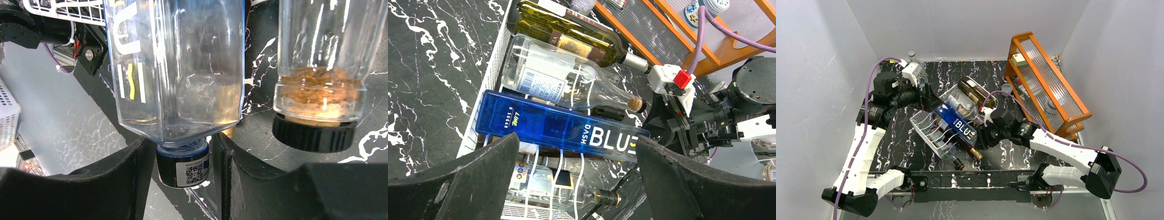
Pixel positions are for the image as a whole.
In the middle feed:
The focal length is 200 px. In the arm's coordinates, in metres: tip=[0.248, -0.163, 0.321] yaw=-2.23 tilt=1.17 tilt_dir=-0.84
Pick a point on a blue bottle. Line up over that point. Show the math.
Blue bottle: pixel (558, 126)
Where the gripper would land: (525, 152)
Error right in the image ≈ 0.028 m
Error up in the image ≈ 0.032 m
Image right, in the arm's axes = (cos(yaw), sin(yaw)) = (cos(-2.23), sin(-2.23)) = (-0.612, -0.790)
Image up, in the arm's axes = (-sin(yaw), cos(yaw)) = (0.790, -0.612)
Move = error right × image right + error up × image up = 0.028 × (-0.612, -0.790) + 0.032 × (0.790, -0.612) = (0.008, -0.042) m
Goal = tip + move = (0.248, -0.163) + (0.008, -0.042) = (0.256, -0.205) m
Length of the move = √(0.008² + (-0.042)²) = 0.043 m
Lined up before moving (within 0.02 m)? 0.043 ≥ 0.02, so no
